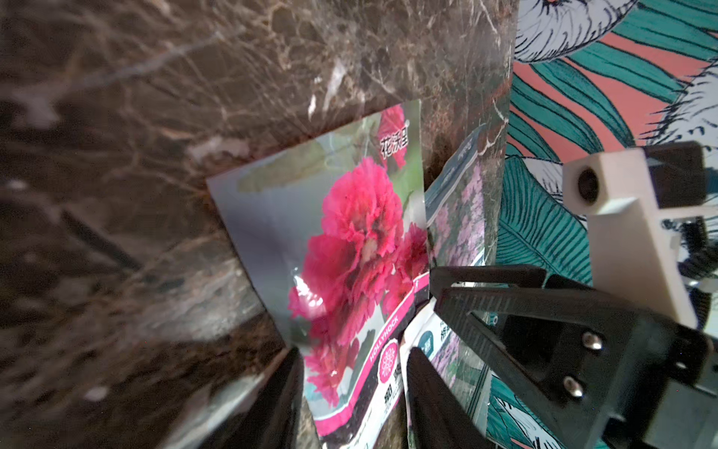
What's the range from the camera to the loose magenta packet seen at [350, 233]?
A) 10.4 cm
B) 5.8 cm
A)
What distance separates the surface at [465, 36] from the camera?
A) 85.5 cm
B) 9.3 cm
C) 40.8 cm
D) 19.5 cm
D)
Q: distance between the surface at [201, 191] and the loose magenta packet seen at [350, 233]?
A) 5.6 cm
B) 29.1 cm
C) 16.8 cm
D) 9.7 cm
A)
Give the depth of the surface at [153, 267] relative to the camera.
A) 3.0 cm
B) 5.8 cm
B)
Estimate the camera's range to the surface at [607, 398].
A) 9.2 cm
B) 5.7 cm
A)
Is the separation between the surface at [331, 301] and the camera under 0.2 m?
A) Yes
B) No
A)
